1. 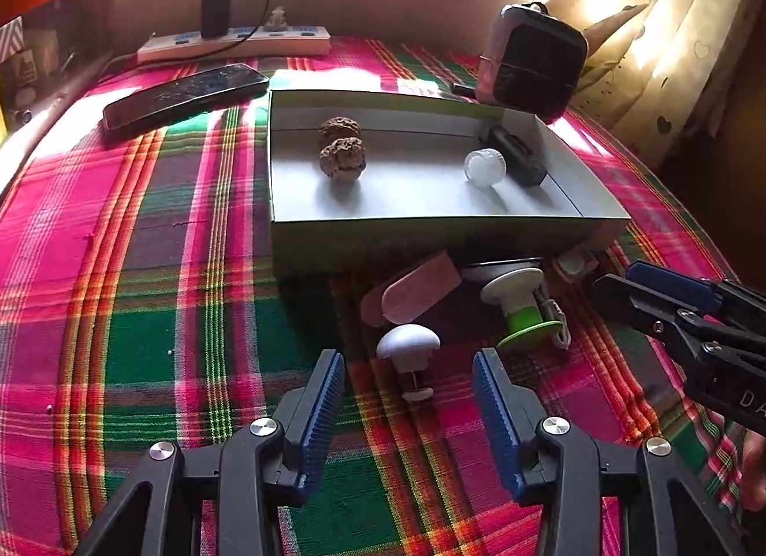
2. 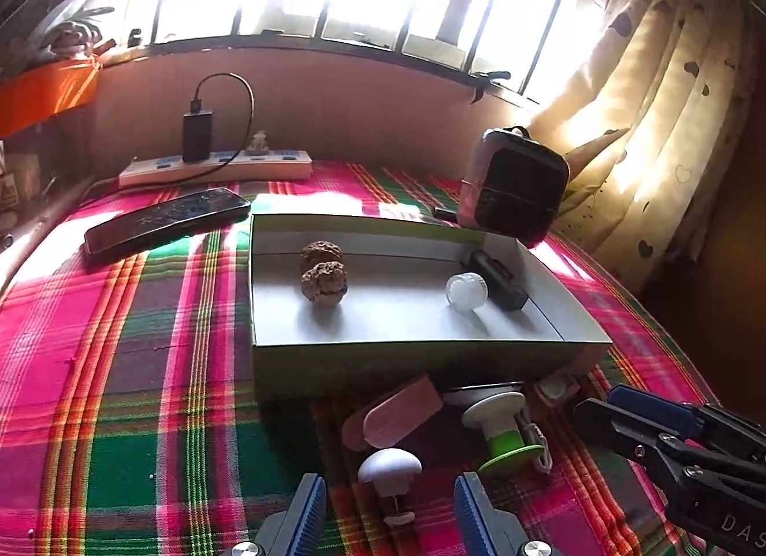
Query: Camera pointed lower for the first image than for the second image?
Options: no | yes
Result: yes
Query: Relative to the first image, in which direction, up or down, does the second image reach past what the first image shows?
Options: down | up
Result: up
